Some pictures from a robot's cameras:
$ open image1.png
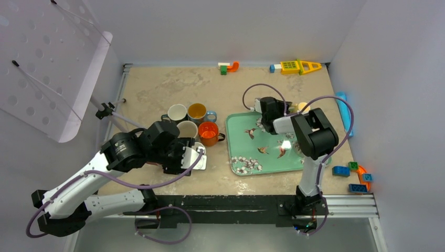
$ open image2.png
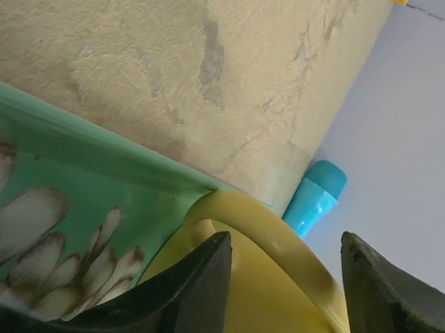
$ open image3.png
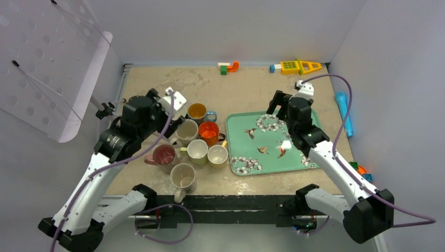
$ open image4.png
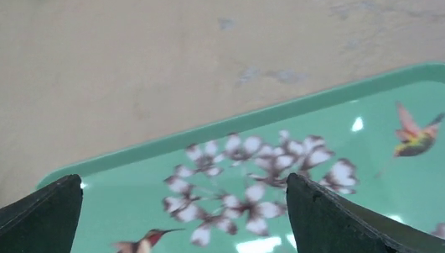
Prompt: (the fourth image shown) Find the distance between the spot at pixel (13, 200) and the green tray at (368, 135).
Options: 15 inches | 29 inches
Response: 15 inches

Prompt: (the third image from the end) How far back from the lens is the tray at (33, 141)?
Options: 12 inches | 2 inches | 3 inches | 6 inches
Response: 3 inches

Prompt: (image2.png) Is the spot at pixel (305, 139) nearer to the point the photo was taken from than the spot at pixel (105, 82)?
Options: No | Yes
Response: No

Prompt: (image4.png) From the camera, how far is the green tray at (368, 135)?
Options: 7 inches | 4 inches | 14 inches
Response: 14 inches

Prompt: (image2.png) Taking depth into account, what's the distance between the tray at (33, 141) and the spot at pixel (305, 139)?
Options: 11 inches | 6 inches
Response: 11 inches

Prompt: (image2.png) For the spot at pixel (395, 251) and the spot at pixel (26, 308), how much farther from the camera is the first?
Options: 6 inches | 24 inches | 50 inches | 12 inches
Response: 12 inches

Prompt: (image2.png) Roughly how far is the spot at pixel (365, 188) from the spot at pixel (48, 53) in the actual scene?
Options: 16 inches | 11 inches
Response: 16 inches

